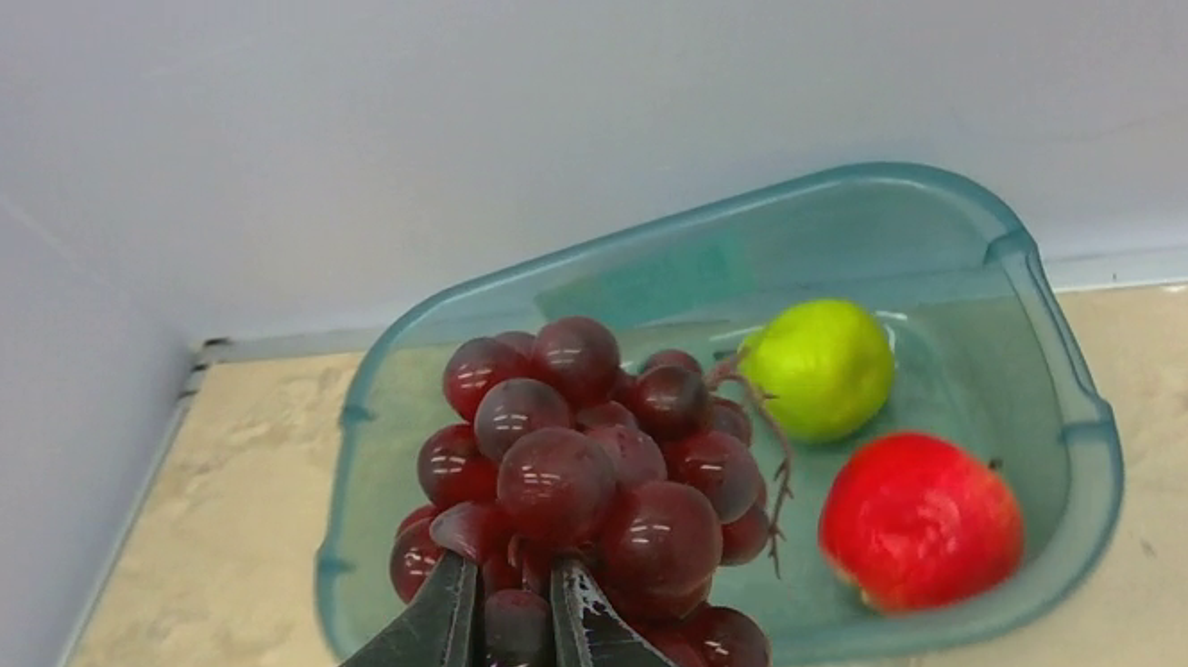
The width of the round green fruit located at (816, 369) is 6.7 centimetres.
Out of the red round fruit located at (918, 519) and the round green fruit located at (816, 369), the one further from the camera is the round green fruit.
A straight line from the red round fruit located at (918, 519) to the round green fruit located at (816, 369) would be 9.6 centimetres long.
The camera is separated from the teal tub by 29.3 centimetres.
